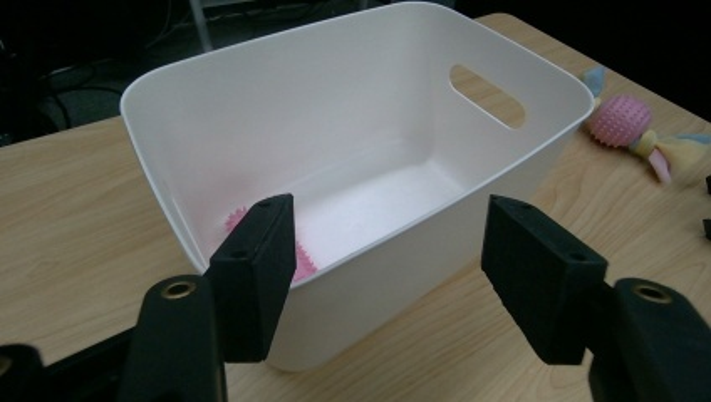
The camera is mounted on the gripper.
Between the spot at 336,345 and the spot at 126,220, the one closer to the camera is the spot at 336,345.
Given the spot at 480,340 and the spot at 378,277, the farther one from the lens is the spot at 480,340.
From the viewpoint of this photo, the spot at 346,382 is two hundred fifty-seven millimetres away.
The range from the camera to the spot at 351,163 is three hundred seventy-six millimetres.
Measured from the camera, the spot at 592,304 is seventy millimetres away.
